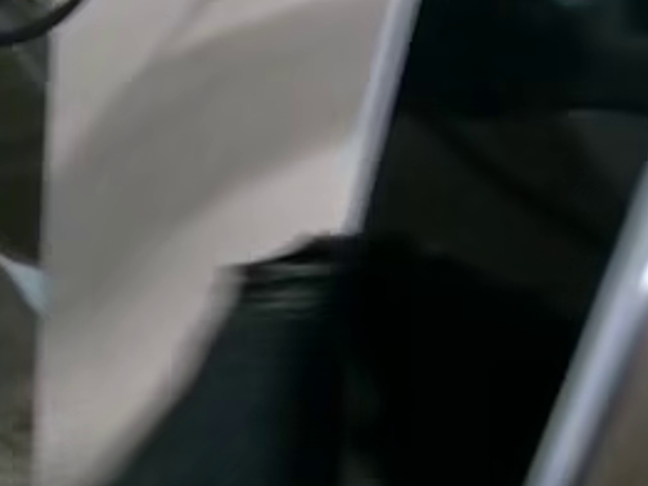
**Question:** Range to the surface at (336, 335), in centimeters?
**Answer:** 8.1 cm

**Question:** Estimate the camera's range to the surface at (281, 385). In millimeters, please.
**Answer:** 66 mm

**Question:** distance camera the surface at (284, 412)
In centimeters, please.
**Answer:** 6.4 cm

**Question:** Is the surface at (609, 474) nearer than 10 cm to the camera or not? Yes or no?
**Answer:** yes

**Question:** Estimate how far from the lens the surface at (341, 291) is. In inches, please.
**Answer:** 3.3 in

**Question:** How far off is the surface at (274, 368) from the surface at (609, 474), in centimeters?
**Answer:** 2.3 cm

